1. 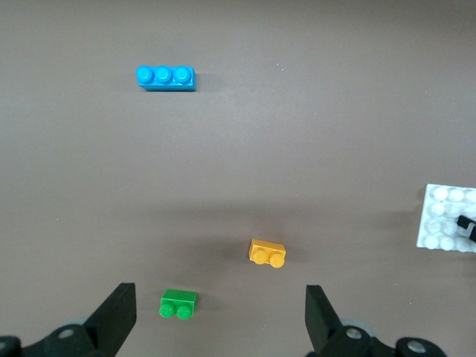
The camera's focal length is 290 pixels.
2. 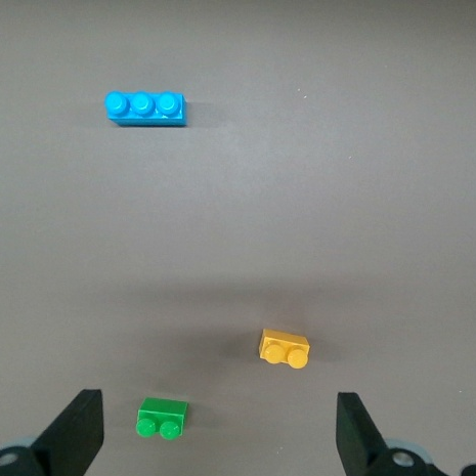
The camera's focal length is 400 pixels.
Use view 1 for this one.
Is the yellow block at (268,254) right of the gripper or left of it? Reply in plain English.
To line up with the yellow block at (268,254), the gripper must shift right.
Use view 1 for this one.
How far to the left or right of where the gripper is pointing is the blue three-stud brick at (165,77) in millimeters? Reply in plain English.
I need to move sideways to line up with the blue three-stud brick at (165,77), and the move is 114 millimetres left.
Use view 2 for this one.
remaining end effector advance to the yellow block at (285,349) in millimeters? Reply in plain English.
Counting only the direction the gripper points, the yellow block at (285,349) is ahead of the jaw tips by 354 millimetres.
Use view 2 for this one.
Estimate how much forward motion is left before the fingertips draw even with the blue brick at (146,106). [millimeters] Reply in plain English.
Along the tool axis, the blue brick at (146,106) sits beyond the tool tip by 333 millimetres.
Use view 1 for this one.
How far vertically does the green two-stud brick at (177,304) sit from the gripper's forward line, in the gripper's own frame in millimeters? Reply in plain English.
To line the gripper up with the green two-stud brick at (177,304) in its own frame, it must move 197 millimetres down.
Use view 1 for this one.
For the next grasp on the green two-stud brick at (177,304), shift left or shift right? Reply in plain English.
To grasp the green two-stud brick at (177,304), the jaws have to slide left.
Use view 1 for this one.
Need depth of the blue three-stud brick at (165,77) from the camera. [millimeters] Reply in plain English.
From the lens, the blue three-stud brick at (165,77) is about 476 millimetres away.
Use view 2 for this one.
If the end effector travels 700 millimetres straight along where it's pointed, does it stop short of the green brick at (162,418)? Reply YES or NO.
NO
